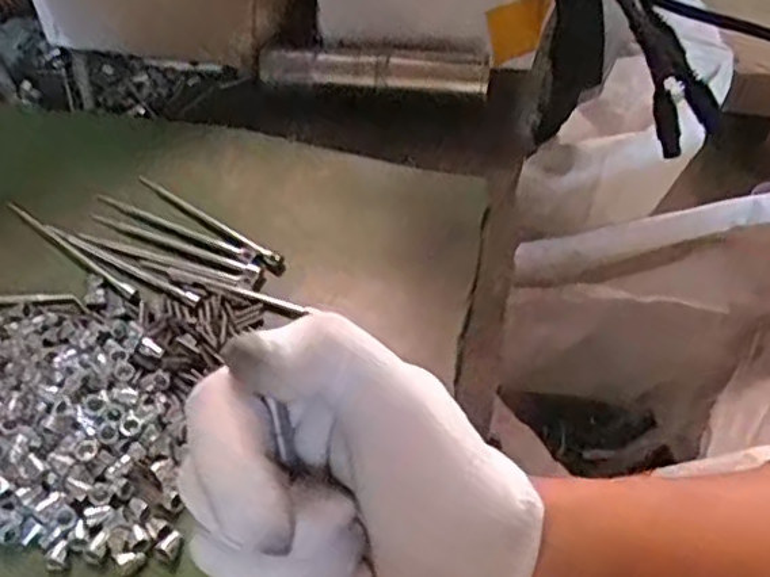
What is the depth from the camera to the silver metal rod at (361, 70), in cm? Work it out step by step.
Opposite edges: (258, 62), (490, 74)
Real span across the view: about 12.3 cm
Span in pixels = sqrt((490 - 258)^2 + (74 - 62)^2) = 232 px
Focal length: about 790 px
Distance from the camera = focal length * real span / span in pixels = 790 * 12.3 / 232 = 41.9 cm
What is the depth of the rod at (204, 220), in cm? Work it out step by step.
Opposite edges: (140, 180), (284, 264)
Real span across the view: about 7.8 cm
Span in pixels = sqrt((284 - 140)^2 + (264 - 180)^2) = 167 px
Distance from the camera = focal length * real span / span in pixels = 790 * 7.8 / 167 = 36.9 cm
